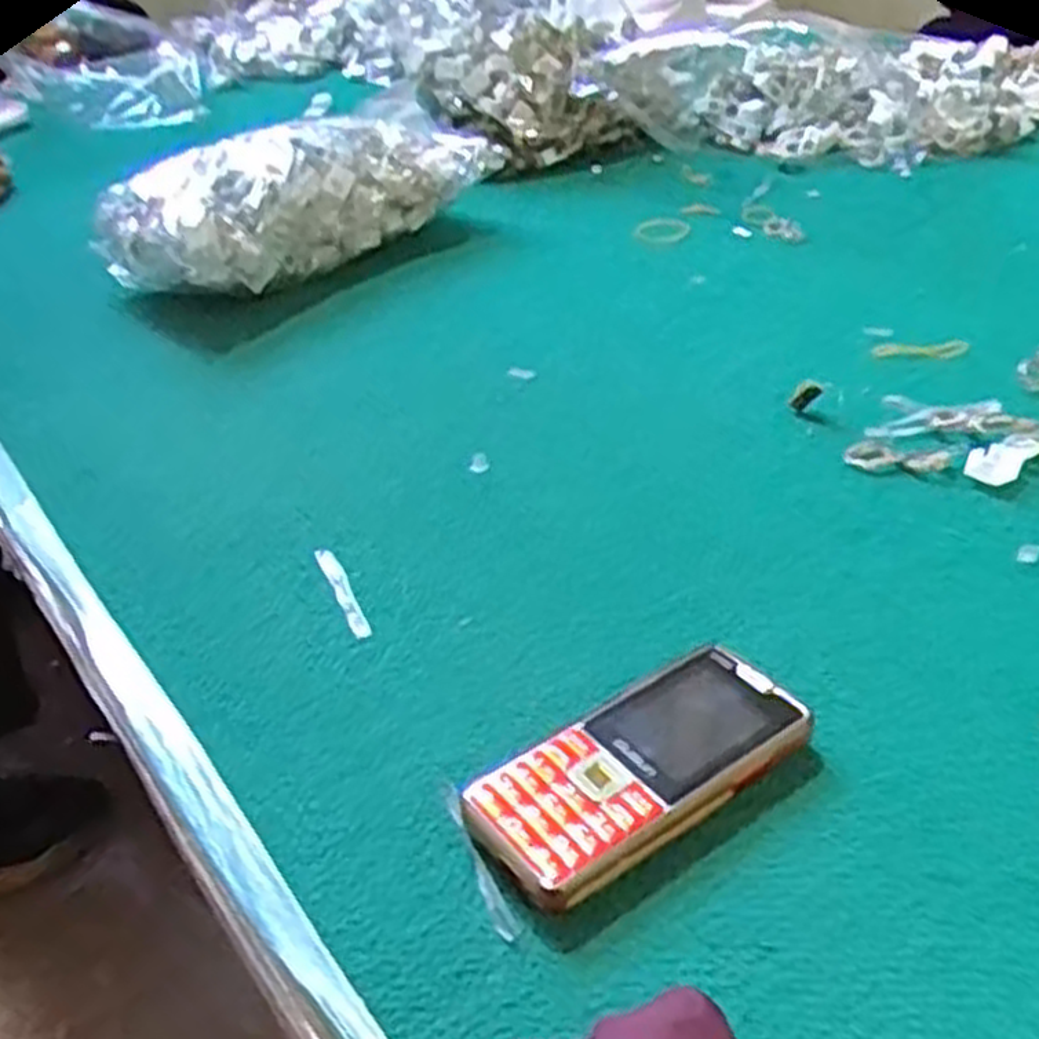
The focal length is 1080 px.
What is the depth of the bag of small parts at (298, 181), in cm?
84.7
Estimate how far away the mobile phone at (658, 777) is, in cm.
39.5
